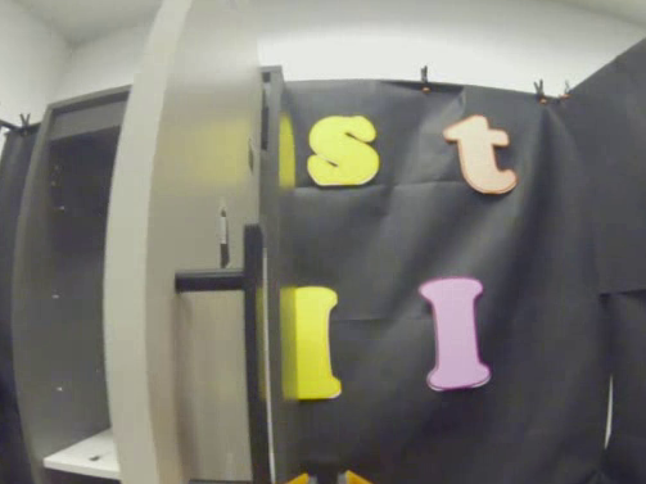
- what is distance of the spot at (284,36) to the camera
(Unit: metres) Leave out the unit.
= 1.229
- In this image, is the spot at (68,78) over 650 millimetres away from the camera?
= Yes.
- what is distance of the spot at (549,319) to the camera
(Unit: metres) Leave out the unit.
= 0.860
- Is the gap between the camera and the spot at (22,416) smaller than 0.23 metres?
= No.
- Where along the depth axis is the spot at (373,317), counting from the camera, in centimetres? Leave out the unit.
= 88.3
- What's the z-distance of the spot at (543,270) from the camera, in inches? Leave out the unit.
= 35.3
